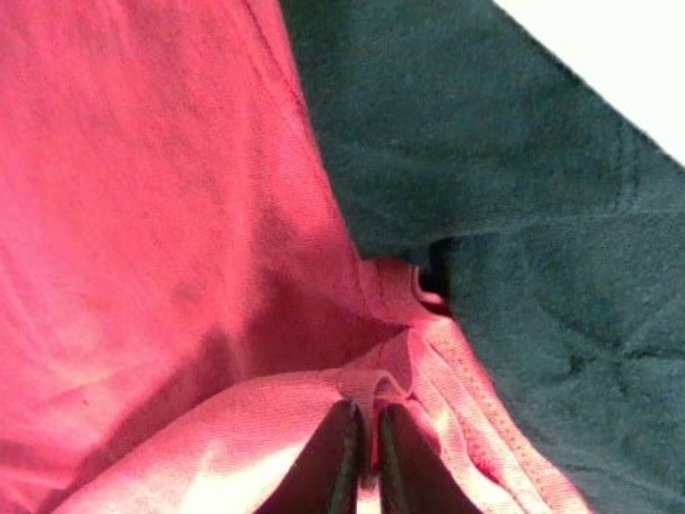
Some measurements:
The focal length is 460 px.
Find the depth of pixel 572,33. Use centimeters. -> 8.4
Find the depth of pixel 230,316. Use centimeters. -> 15.3
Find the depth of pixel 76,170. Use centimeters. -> 15.8
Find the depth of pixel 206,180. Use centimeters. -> 13.7
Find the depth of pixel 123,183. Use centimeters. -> 15.1
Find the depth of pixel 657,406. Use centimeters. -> 10.5
